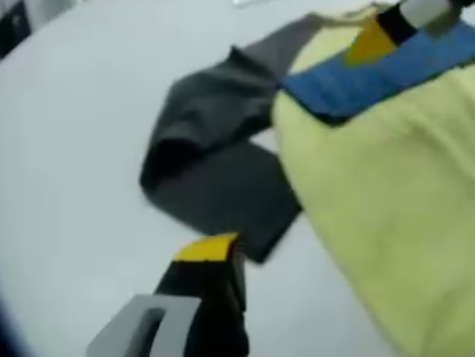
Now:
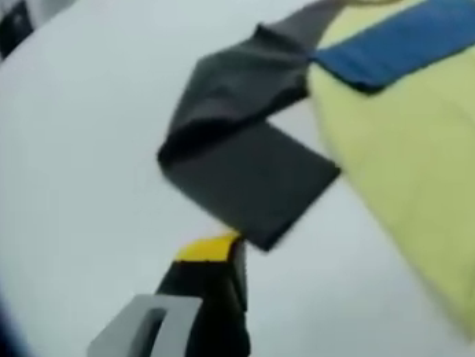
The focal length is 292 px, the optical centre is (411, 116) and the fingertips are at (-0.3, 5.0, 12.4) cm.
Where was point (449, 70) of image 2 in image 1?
[423, 98]
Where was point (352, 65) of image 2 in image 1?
[319, 93]
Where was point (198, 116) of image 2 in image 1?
[170, 139]
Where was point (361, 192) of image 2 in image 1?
[320, 233]
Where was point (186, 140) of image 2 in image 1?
[163, 161]
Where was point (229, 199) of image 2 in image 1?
[207, 221]
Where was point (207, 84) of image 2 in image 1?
[181, 106]
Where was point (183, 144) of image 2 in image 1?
[160, 165]
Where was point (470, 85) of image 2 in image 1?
[444, 114]
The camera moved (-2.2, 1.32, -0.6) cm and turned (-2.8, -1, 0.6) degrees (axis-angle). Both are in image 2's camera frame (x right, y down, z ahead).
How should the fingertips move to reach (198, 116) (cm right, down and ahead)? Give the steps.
Same point in image 1: (170, 139)
Lens distortion: too large to triangulate
Depth by eye ≈ 20.7 cm
Right of the camera ≈ -18.8 cm
Down from the camera ≈ -0.1 cm
From the fingertips = (right, down, depth) − fingertips = (-18.8, -0.1, 20.7) − (-0.3, 5.0, 12.4) = (-18.5, -5.1, 8.3) cm
Between the fingers? no
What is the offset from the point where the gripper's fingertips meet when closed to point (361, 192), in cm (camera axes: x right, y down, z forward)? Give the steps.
Same point in image 1: (320, 233)
Lens distortion: too large to triangulate
Depth by eye ≈ 19.8 cm
Right of the camera ≈ -3.5 cm
Down from the camera ≈ 5.3 cm
From the fingertips = (right, down, depth) − fingertips = (-3.5, 5.3, 19.8) − (-0.3, 5.0, 12.4) = (-3.2, 0.3, 7.4) cm
Between the fingers? no
